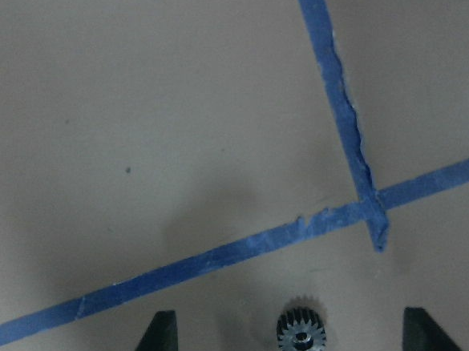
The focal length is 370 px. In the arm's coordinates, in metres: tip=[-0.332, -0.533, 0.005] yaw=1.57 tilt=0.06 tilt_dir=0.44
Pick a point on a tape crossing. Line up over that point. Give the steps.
Tape crossing: at (370, 209)
Where the gripper would land: (284, 302)
Error right in the image ≈ 0.039 m
Error up in the image ≈ 0.044 m
Image right, in the arm's axes = (cos(yaw), sin(yaw)) = (cos(1.57), sin(1.57)) = (0.001, 1.000)
Image up, in the arm's axes = (-sin(yaw), cos(yaw)) = (-1.000, 0.001)
Move = error right × image right + error up × image up = 0.039 × (0.001, 1.000) + 0.044 × (-1.000, 0.001) = (-0.044, 0.039) m
New position = tip + move = (-0.332, -0.533) + (-0.044, 0.039) = (-0.376, -0.494) m
Length of the move = √((-0.044)² + 0.039²) = 0.059 m
Lined up already (within 0.02 m)? 0.059 ≥ 0.02, so no
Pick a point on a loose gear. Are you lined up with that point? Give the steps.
Loose gear: at (301, 337)
Where the gripper would land: (284, 302)
Error right in the image ≈ 0.007 m
Error up in the image ≈ -0.015 m
Image right, in the arm's axes = (cos(yaw), sin(yaw)) = (cos(1.57), sin(1.57)) = (0.001, 1.000)
Image up, in the arm's axes = (-sin(yaw), cos(yaw)) = (-1.000, 0.001)
Move = error right × image right + error up × image up = 0.007 × (0.001, 1.000) + (-0.015) × (-1.000, 0.001) = (0.015, 0.007) m
New position = tip + move = (-0.332, -0.533) + (0.015, 0.007) = (-0.317, -0.526) m
Length of the move = √(0.015² + 0.007²) = 0.017 m
Lined up (within 0.02 m)? 0.017 < 0.02, so yes
